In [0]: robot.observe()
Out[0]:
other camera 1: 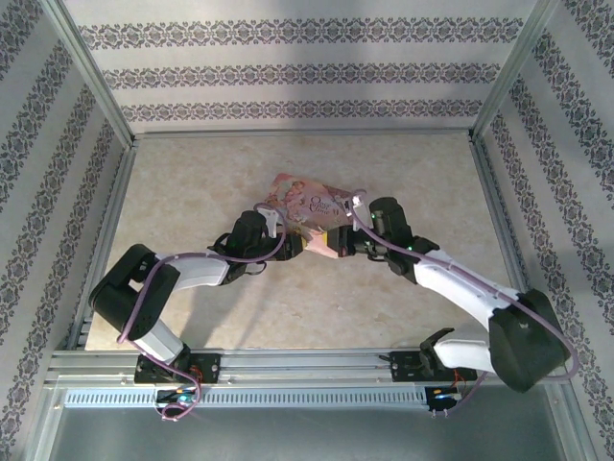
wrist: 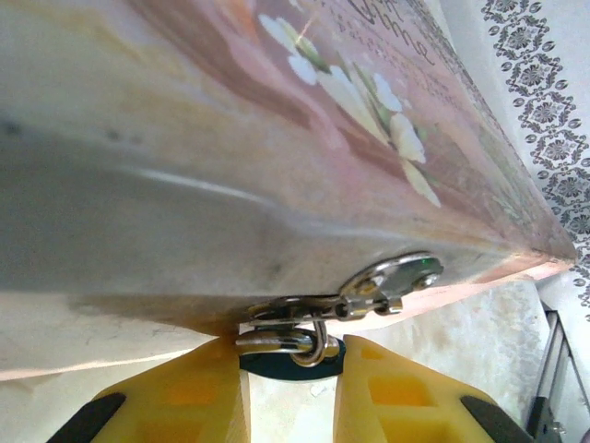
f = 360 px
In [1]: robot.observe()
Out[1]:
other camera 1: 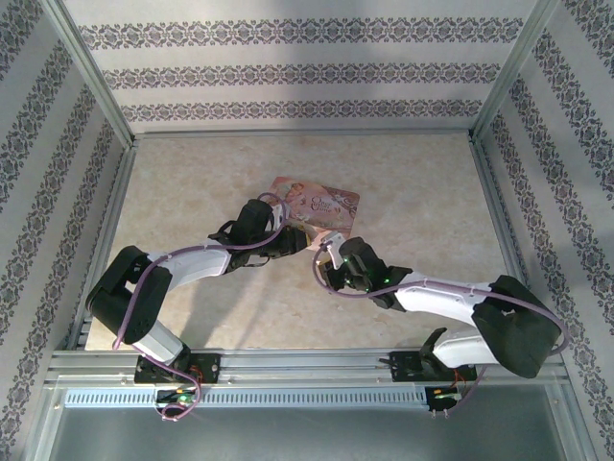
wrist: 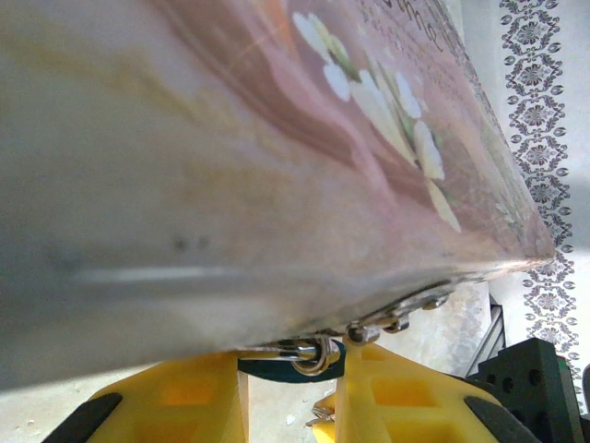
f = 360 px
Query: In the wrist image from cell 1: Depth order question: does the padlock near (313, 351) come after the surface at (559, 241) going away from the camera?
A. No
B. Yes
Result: A. No
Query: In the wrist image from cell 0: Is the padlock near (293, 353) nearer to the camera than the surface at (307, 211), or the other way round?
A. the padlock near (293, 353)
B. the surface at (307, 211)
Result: B. the surface at (307, 211)
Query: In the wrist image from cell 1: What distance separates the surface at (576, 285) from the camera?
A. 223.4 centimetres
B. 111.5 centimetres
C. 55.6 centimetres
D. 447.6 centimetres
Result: C. 55.6 centimetres
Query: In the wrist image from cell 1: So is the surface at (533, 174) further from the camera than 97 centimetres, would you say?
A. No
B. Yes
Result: A. No
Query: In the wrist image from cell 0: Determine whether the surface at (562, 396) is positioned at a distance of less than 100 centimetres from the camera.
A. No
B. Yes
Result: B. Yes
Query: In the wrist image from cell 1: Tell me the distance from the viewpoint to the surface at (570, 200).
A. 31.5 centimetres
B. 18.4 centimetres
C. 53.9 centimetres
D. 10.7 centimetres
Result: C. 53.9 centimetres
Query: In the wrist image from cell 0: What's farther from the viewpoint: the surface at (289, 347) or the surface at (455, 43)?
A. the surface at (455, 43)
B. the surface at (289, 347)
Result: A. the surface at (455, 43)
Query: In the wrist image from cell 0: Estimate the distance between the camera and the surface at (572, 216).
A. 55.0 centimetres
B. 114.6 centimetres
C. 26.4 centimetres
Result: A. 55.0 centimetres
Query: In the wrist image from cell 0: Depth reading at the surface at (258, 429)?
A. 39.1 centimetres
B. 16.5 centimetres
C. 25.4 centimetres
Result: B. 16.5 centimetres
